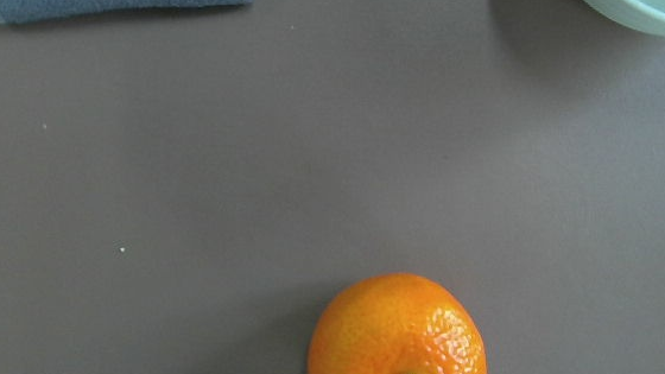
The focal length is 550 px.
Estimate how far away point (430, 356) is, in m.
0.20
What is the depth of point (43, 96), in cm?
25.9
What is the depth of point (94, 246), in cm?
25.4
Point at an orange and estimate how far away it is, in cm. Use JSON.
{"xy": [397, 352], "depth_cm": 20.0}
